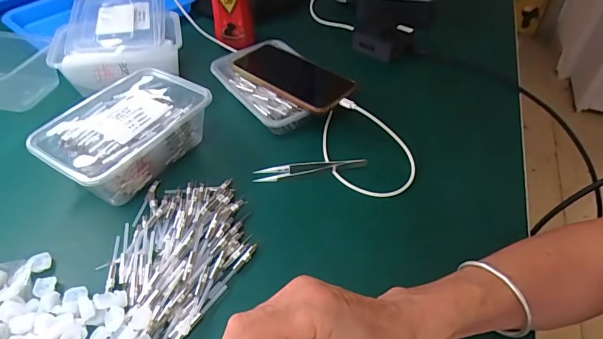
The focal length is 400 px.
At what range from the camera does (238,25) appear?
0.62 m

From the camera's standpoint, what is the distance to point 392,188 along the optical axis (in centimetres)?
42.8

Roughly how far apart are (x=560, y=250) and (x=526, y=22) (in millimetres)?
2652

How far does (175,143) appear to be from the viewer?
448 millimetres

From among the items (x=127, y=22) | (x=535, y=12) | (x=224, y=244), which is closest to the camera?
(x=224, y=244)

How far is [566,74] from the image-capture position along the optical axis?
2.05 metres

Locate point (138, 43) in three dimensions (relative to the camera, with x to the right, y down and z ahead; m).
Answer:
(-0.229, -0.177, 0.554)

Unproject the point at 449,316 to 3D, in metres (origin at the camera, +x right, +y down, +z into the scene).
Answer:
(0.095, 0.094, 0.253)

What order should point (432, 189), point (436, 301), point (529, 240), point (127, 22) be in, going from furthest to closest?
1. point (127, 22)
2. point (432, 189)
3. point (529, 240)
4. point (436, 301)

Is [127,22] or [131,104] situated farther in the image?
[127,22]

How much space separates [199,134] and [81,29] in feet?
0.87

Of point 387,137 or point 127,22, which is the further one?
point 127,22

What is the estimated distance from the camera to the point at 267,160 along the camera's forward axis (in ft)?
1.62

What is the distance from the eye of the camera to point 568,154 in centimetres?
163.3

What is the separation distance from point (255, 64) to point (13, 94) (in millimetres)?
347

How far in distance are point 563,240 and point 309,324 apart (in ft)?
0.77

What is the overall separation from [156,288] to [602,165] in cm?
217.6

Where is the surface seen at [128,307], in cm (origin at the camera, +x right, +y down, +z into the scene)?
(-14.8, 11.8, 33.7)

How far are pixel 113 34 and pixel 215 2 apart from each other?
15.5cm

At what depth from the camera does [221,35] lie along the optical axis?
24.84 inches

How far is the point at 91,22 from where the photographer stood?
22.82 inches

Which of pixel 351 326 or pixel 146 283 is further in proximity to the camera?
pixel 146 283

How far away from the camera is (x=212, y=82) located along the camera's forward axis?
0.55 metres
